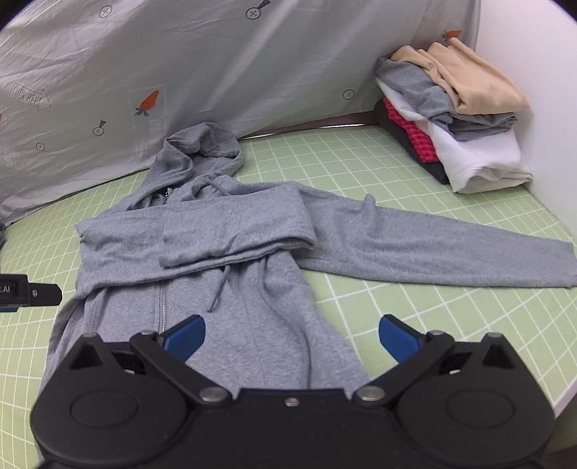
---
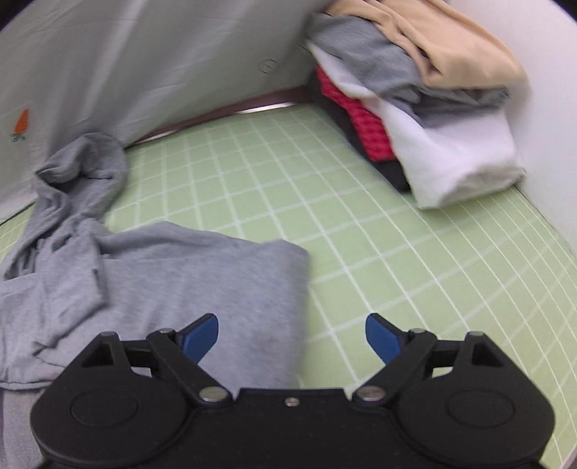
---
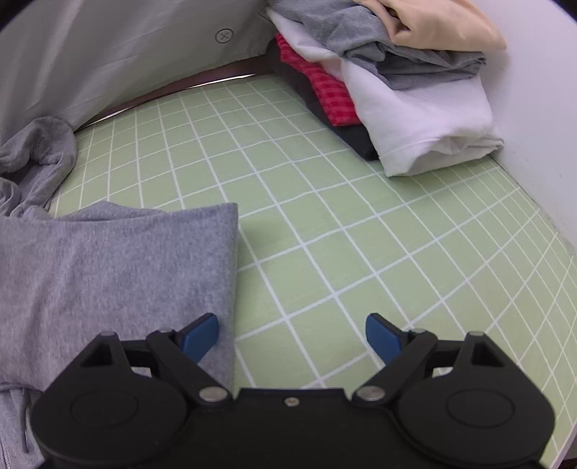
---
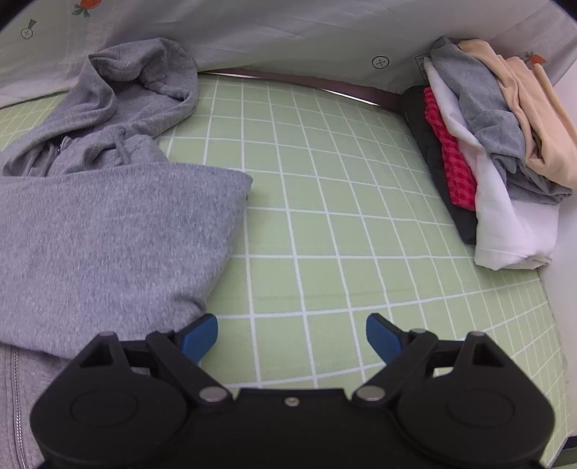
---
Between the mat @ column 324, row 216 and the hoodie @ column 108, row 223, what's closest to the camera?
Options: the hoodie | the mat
the hoodie
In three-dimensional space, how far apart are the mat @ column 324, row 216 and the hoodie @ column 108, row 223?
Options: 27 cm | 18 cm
18 cm
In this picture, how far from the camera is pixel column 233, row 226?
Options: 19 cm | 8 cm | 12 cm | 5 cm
19 cm
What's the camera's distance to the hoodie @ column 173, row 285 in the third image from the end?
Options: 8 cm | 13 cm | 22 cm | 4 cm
22 cm
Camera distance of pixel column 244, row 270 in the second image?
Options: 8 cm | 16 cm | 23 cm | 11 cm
23 cm
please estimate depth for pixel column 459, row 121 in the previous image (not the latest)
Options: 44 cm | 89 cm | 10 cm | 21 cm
21 cm
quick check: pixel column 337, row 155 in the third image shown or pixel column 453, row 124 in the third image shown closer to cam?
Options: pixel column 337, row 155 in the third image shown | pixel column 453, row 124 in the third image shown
pixel column 453, row 124 in the third image shown
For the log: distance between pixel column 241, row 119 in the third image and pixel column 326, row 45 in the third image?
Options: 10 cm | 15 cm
15 cm
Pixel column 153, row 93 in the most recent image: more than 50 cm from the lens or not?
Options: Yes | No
No
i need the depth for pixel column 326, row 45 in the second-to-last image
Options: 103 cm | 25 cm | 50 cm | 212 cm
25 cm
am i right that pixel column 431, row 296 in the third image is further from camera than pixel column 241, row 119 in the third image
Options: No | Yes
No
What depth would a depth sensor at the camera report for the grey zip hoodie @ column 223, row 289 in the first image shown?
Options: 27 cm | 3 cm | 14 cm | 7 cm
27 cm
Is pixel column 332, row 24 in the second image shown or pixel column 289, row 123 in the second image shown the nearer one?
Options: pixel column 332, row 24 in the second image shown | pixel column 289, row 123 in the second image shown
pixel column 332, row 24 in the second image shown
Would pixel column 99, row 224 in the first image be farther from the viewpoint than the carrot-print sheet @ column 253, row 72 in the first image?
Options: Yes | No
No
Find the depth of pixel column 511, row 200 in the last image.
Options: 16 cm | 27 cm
27 cm
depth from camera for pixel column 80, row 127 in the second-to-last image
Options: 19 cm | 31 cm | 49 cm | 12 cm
31 cm
